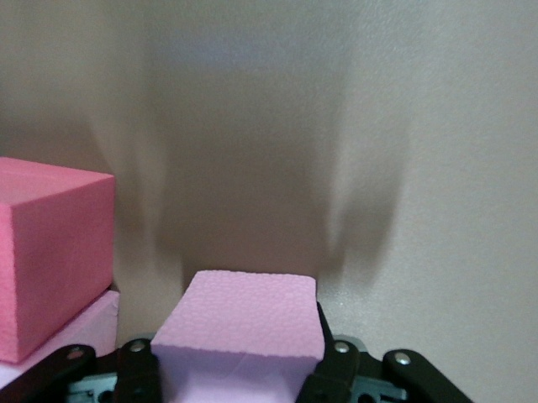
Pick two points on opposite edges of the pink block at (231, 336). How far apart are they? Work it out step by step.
Real span ≈ 5.7 cm
Edge pixels: (155, 336), (322, 336)
Span in pixels = 322 - 155 = 167 px
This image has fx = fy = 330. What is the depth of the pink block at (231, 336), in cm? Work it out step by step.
Depth = focal length · real span / span in pixels = 330 · 5.7 / 167 = 11.3 cm
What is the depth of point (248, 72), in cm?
13.9
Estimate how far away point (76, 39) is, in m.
0.14
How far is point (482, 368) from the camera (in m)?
0.16
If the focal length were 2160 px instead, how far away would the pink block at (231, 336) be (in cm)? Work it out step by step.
Depth = focal length · real span / span in pixels = 2160 · 5.7 / 167 = 73.7 cm
